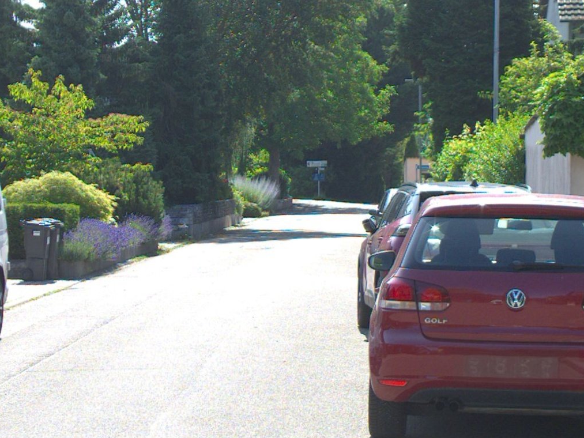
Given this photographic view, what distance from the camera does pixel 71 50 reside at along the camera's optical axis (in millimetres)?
53277

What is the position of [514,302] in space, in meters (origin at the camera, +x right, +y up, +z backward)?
(1.26, -0.47, -11.28)

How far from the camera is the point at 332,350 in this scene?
58.7ft

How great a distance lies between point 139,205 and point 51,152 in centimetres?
345

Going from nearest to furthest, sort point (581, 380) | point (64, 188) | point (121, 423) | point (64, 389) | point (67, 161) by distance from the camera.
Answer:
point (581, 380), point (121, 423), point (64, 389), point (64, 188), point (67, 161)

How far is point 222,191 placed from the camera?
5699 centimetres

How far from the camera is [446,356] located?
37.0 feet

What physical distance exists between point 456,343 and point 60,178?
25701 millimetres

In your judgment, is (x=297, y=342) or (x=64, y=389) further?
(x=297, y=342)

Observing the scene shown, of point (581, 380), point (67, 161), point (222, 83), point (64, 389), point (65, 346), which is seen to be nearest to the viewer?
point (581, 380)

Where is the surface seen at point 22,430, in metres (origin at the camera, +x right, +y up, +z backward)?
(-1.71, -1.33, -12.42)

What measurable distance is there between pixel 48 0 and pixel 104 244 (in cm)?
2448

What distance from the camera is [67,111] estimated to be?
43.9 meters

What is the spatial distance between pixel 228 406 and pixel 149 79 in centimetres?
4364

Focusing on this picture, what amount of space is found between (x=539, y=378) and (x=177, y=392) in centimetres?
393

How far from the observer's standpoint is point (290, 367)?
16255 mm

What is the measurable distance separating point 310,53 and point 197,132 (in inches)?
265

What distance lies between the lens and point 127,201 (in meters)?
37.0

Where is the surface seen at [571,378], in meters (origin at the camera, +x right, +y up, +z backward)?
(1.57, -0.89, -11.18)

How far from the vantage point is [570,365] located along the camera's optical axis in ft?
36.8

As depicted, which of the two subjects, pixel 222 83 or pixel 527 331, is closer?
pixel 527 331

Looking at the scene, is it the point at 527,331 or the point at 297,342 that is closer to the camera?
the point at 527,331

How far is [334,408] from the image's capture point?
537 inches
